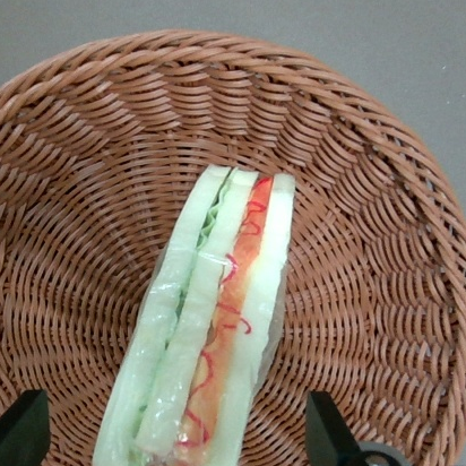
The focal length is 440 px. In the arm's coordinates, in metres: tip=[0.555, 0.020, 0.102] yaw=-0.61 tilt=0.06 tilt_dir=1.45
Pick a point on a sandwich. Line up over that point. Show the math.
Sandwich: pixel (205, 342)
Spot straight below the gripper: (180, 397)
Error right in the image: about 0.009 m
Error up in the image: about 0.021 m
Image right, in the arm's axes = (cos(yaw), sin(yaw)) = (cos(-0.61), sin(-0.61)) = (0.820, -0.573)
Image up, in the arm's axes = (-sin(yaw), cos(yaw)) = (0.573, 0.820)
Move = error right * image right + error up * image up = 0.009 * (0.820, -0.573) + 0.021 * (0.573, 0.820) = (0.019, 0.012) m
New position = tip + move = (0.555, 0.020) + (0.019, 0.012) = (0.574, 0.032) m
Length of the move = sqrt(0.019^2 + 0.012^2) = 0.022 m
Lined up before the move (within 0.02 m)? 0.022 >= 0.02, so no
